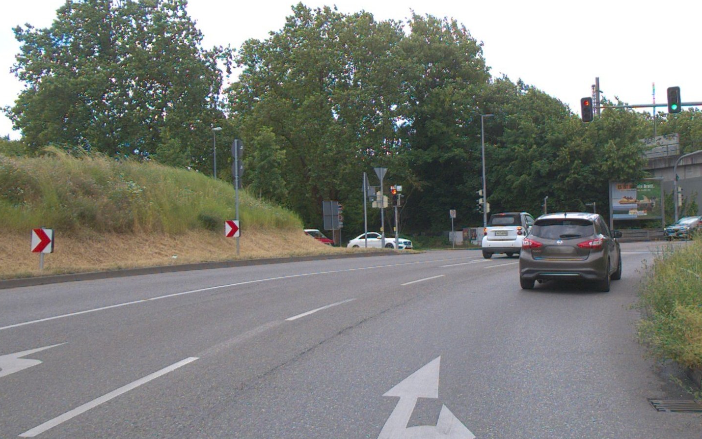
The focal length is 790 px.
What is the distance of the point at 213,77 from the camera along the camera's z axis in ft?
174

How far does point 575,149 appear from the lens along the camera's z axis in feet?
189

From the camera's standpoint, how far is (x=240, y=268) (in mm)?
23460

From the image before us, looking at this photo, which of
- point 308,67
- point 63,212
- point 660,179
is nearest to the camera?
point 63,212

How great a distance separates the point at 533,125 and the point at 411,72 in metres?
10.6

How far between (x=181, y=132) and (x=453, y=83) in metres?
25.5

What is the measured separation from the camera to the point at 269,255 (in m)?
27.7

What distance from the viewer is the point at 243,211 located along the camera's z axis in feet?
103

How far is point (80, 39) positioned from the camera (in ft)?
171

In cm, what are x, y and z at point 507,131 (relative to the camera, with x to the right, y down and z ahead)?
(1214, -651, 6097)

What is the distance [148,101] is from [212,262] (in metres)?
32.1

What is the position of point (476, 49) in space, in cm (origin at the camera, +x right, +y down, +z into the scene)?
(1077, -1396, 6755)

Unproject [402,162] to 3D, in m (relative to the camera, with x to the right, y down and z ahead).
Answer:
(4.14, -4.34, 62.97)

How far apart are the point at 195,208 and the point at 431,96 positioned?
39.1 meters

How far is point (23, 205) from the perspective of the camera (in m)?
21.8

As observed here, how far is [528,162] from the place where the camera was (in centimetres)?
5998

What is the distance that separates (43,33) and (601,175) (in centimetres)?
3857

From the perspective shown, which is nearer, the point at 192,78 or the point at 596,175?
the point at 192,78

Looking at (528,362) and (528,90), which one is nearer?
(528,362)

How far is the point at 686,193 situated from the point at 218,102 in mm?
36532

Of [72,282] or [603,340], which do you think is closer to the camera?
[603,340]

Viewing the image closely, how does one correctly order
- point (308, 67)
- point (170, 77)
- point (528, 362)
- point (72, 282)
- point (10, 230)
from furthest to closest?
point (308, 67)
point (170, 77)
point (10, 230)
point (72, 282)
point (528, 362)

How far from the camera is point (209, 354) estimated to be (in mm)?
8694
